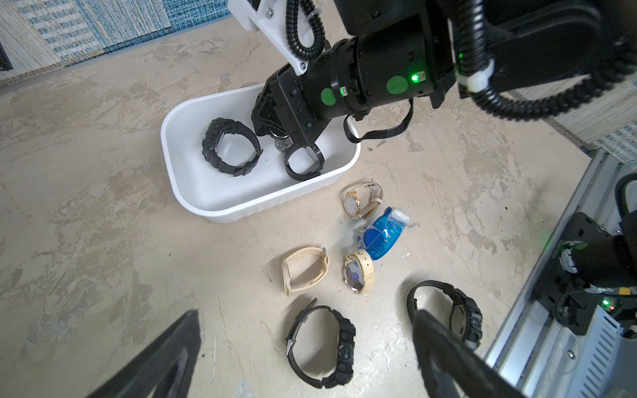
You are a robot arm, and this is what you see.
To slide the white storage box at column 165, row 137 away from the centre of the photo, which side of it should I push, left or right?
Answer: right
Sweeping upward from the bottom border of the picture, would the black watch at column 320, row 344 be reached before the black-strapped watch at column 303, row 163?
Answer: yes
